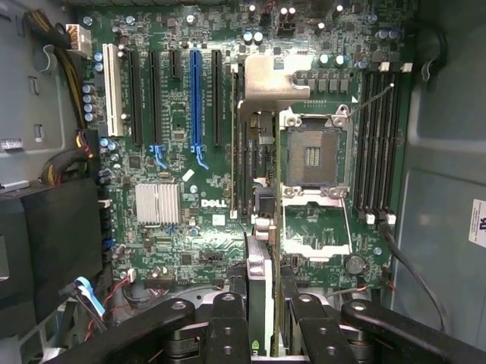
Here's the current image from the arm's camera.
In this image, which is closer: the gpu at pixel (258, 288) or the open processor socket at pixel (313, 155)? The gpu.
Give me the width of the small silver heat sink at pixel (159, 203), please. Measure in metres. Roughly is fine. 0.05 metres.
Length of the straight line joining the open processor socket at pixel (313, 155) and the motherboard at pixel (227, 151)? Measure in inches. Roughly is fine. 3 inches.
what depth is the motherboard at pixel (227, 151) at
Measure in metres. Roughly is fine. 0.30 metres.
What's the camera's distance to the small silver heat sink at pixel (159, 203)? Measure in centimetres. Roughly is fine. 31 centimetres.
